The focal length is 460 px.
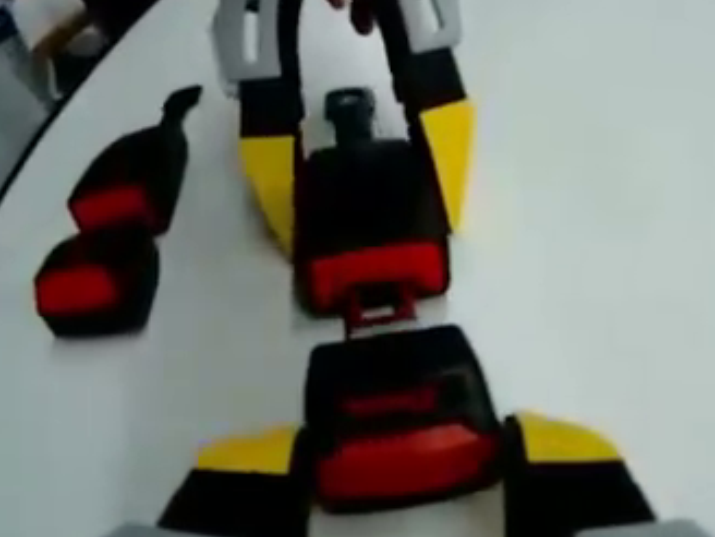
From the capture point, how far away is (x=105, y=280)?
0.506 feet

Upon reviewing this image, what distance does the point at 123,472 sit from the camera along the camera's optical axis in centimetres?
13.5

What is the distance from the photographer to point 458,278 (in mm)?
170

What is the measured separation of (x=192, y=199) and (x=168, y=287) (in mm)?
56

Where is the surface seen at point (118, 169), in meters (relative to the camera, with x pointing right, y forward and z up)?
(-0.115, 0.196, 0.045)

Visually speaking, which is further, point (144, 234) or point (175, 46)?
point (175, 46)

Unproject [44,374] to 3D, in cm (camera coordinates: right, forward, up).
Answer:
(-13.7, 16.5, -4.9)

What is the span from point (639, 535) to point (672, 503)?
0.07 meters

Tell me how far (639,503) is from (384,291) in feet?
0.34

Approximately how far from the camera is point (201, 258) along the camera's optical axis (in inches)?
7.69

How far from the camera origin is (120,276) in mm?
158

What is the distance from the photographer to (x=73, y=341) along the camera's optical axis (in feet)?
0.57

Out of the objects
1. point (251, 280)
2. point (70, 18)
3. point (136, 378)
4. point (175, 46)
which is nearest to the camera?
point (136, 378)

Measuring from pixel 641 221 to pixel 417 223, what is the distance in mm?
105

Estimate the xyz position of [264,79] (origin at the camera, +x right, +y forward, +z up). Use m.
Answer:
(-0.034, 0.155, 0.067)

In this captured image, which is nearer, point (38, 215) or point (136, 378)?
point (136, 378)

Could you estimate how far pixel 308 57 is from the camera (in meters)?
0.32

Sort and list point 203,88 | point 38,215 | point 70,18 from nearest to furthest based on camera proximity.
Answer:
point 38,215, point 203,88, point 70,18

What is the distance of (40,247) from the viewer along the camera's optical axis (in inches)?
8.69

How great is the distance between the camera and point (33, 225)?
0.774 feet

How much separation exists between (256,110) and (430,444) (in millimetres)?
125

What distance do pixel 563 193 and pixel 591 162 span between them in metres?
0.03

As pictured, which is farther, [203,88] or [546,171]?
[203,88]
